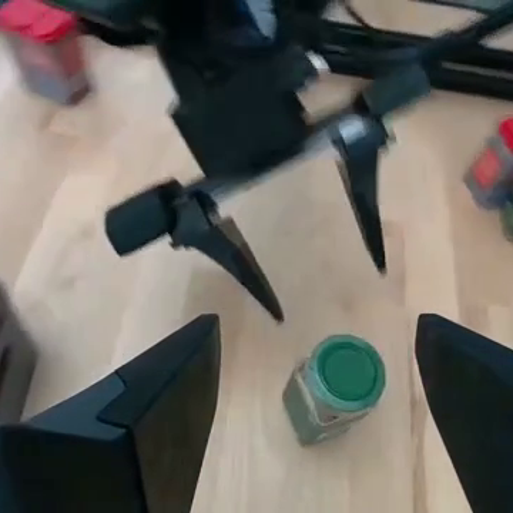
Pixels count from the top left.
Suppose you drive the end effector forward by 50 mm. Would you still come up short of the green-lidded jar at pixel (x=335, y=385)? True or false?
True.
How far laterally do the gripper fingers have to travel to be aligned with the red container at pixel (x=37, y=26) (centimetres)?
23 cm to the left.
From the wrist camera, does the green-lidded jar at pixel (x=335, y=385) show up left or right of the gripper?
Right.
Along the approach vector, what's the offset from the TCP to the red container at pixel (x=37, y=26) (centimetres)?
36 cm.
